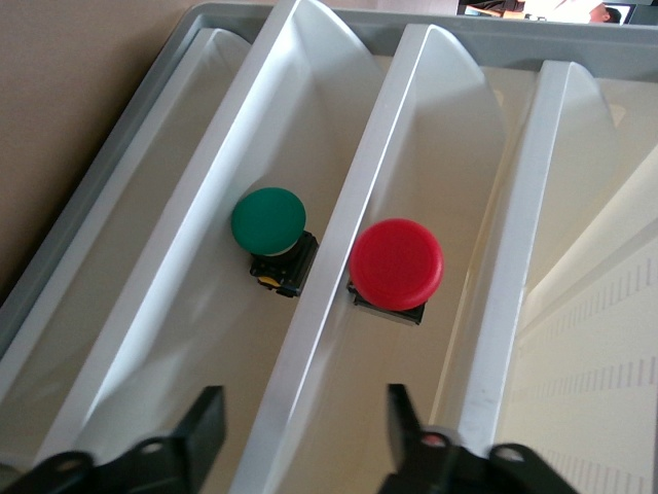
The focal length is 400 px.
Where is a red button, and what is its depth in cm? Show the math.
Pixel: (395, 265)
Endpoints: (381, 311), (411, 220)
Size in the image = √((411 - 381)² + (311 - 220)²) = 96 px
Real size ≈ 3.9 cm
Distance from the camera = focal length · real size / size in the image = 400 · 3.9 / 96 = 16.2 cm
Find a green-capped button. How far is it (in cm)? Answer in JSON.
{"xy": [267, 219], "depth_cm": 20.0}
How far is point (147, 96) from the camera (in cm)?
22.7
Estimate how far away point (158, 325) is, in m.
0.165
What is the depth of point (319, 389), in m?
0.172
